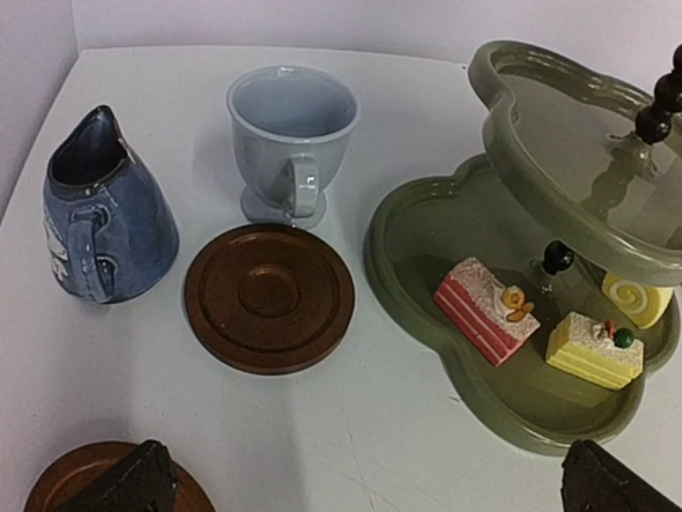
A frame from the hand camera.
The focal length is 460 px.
Q: Hit the dark-blue cup from its left side, as seen in the image: would it move toward the picture's middle?
A: yes
Q: If you counted objects on each side of the photo's vertical midline, which side's count, right or left, would leave out the dark-blue cup?
A: right
